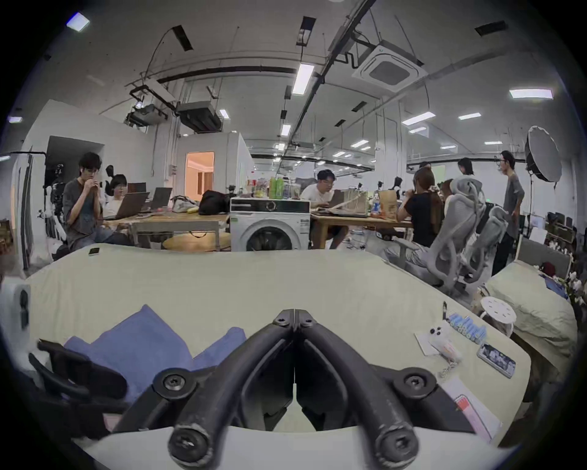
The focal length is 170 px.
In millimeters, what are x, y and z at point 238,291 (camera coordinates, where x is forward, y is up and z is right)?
(529, -181, -179)

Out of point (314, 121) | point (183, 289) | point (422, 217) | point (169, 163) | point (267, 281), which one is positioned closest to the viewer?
point (183, 289)

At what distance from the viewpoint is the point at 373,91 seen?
4.497 metres

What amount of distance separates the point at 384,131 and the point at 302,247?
21.190ft

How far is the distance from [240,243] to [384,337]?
1111mm

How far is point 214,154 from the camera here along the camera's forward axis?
523.7 centimetres

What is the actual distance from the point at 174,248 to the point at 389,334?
1.529 m

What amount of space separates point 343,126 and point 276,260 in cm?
907.5

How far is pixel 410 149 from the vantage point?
639.7 centimetres

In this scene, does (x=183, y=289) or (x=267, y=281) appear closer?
(x=183, y=289)

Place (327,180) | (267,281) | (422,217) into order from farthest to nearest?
(327,180) → (422,217) → (267,281)

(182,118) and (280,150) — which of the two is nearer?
(182,118)

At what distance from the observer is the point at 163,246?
1.295m

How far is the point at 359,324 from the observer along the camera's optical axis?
1.283 ft

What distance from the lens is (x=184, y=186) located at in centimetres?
523.6

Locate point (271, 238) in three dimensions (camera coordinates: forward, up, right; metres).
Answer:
(1.294, -0.024, -0.161)

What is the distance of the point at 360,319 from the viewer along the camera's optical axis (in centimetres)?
41.1

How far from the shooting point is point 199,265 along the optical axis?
69.8 centimetres

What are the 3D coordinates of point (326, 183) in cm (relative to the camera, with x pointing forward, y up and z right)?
(187.2, 57.7, 36.9)

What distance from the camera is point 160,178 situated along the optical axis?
4432 mm

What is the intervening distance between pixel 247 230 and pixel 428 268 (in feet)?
4.222

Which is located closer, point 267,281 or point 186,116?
point 267,281

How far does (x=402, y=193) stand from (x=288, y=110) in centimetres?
628.9
